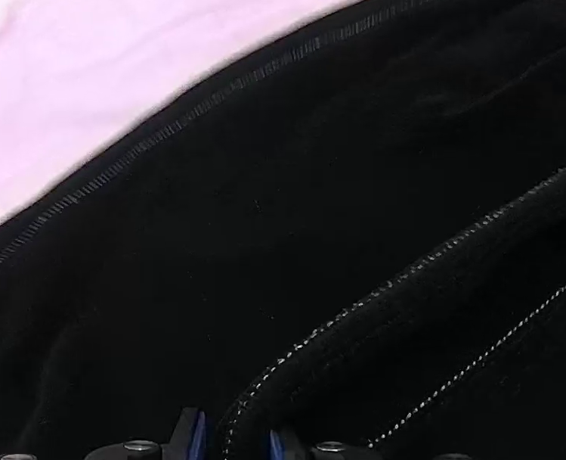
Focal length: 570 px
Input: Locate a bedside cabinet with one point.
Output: Not in the image.
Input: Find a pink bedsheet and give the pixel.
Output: [12, 10]
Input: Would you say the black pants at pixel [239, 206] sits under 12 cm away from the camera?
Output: No.
